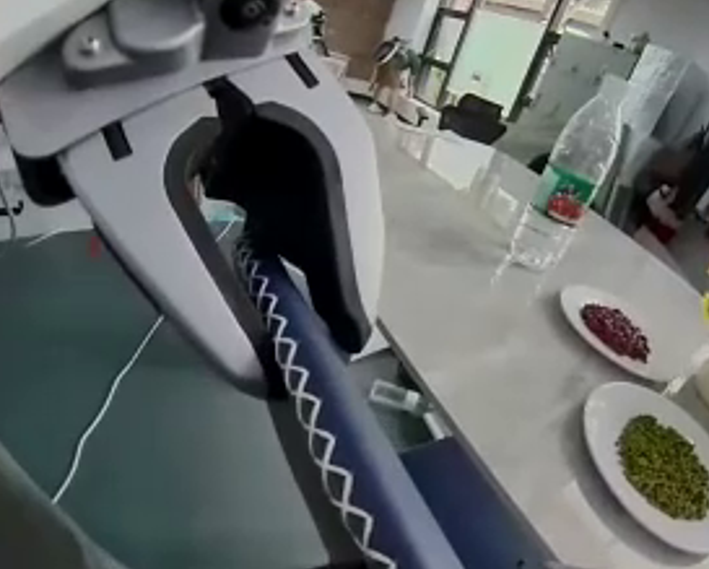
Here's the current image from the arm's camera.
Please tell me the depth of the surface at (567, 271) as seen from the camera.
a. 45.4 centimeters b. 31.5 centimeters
a.
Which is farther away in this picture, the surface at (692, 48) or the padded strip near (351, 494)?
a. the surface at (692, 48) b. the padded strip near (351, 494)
a.
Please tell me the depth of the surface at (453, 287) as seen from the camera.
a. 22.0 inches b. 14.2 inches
b.
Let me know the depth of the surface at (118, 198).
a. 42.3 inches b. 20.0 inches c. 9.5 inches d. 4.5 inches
d.
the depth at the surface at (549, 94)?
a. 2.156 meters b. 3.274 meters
b.
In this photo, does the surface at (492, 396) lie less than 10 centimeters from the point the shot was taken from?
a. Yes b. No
b.
